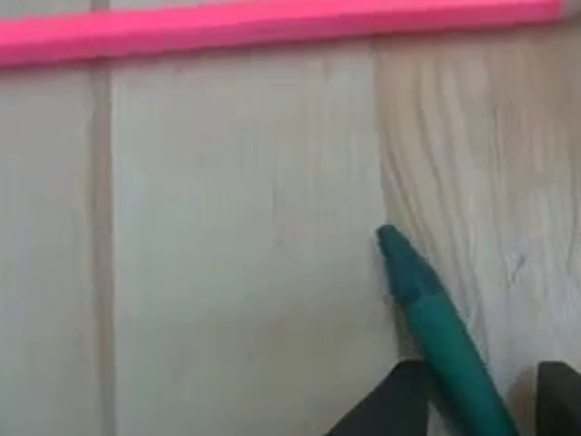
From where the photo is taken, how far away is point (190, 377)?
103 mm

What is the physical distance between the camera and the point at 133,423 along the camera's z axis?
10.3 centimetres

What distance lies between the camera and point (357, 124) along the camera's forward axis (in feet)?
0.355

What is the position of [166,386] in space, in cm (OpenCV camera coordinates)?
(-1.7, 2.4, 10.3)

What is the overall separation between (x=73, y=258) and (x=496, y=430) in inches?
2.54

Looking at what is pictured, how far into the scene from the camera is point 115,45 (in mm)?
113

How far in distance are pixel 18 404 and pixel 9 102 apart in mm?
44

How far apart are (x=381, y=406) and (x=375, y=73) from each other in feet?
0.165

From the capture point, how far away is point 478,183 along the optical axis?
0.340ft

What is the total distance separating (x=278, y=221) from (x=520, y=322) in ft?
0.125

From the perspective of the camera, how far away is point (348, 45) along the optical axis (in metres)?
0.111

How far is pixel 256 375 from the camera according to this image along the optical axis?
0.102m

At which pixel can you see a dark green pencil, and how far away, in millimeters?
(443, 338), 94 millimeters

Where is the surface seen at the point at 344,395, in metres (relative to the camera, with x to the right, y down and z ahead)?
(0.008, 0.025, 0.100)

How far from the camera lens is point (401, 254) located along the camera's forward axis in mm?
100
